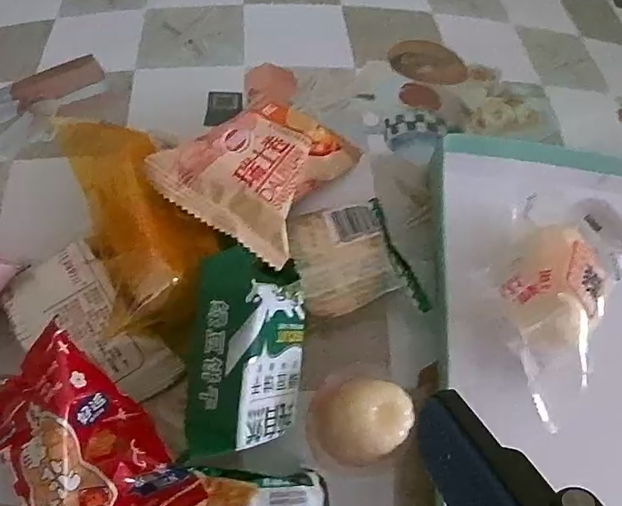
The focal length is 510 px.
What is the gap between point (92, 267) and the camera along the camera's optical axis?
0.214m

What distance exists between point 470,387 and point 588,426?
0.074m

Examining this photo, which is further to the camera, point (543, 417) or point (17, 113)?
point (17, 113)

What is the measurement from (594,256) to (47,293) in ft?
0.819

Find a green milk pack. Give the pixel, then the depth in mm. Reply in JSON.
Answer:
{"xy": [249, 354], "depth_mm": 174}

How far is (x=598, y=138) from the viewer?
30.1 cm

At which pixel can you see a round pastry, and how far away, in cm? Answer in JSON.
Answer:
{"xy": [362, 421], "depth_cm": 18.6}

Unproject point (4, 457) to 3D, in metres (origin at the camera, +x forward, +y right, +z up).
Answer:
(0.161, -0.115, -0.082)

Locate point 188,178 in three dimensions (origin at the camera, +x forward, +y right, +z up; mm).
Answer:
(196, -48, 29)

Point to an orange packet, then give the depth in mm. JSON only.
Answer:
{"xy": [132, 220], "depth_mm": 198}

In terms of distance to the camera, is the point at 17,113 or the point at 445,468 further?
the point at 17,113

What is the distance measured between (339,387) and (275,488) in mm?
57

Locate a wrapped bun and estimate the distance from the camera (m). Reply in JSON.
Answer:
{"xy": [554, 287], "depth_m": 0.198}

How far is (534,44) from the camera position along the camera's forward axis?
1.084 ft

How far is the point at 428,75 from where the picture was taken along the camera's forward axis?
0.304 m

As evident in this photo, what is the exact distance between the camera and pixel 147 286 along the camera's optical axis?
0.194 metres

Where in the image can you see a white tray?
(452, 237)

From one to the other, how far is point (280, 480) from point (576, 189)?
230 mm

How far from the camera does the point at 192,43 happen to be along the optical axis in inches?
11.67

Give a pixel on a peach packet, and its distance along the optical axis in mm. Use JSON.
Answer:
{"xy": [258, 170], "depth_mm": 201}

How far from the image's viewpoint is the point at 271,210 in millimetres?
197

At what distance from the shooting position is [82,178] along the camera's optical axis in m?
0.209

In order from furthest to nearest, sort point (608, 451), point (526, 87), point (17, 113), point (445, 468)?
1. point (526, 87)
2. point (17, 113)
3. point (608, 451)
4. point (445, 468)
